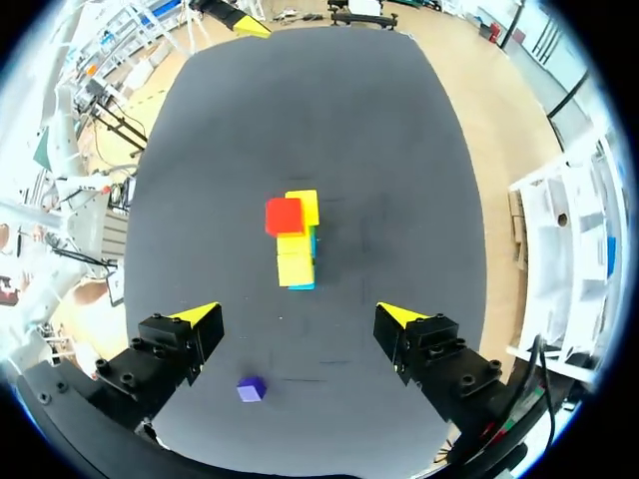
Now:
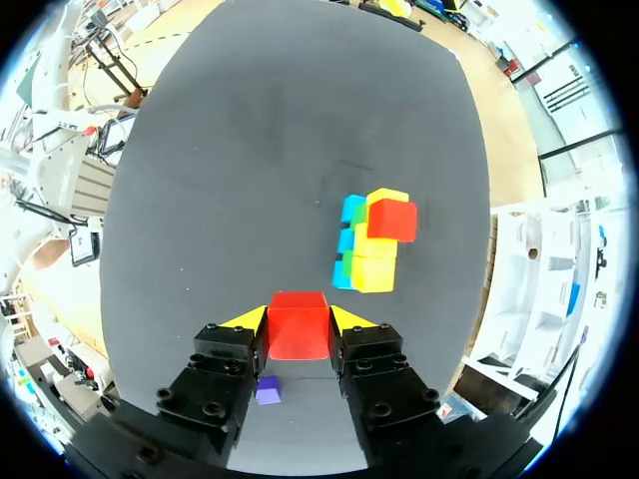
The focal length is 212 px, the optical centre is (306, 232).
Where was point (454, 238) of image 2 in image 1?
[428, 223]
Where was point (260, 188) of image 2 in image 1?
[227, 215]
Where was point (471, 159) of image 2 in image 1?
[437, 135]
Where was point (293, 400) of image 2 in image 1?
[277, 399]
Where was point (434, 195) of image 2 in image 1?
[392, 184]
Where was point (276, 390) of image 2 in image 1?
[254, 388]
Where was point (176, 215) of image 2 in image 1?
[173, 246]
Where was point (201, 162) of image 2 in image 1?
[186, 204]
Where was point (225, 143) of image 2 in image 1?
[200, 186]
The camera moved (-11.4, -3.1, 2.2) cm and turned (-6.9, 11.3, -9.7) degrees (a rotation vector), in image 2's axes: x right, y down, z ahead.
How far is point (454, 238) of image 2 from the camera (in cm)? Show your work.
Same point in image 1: (428, 223)
Lens distortion: too large to triangulate
Depth by eye ≈ 27.7 cm
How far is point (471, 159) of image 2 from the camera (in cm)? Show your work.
Same point in image 1: (437, 135)
Lens distortion: too large to triangulate
Depth by eye ≈ 29.0 cm
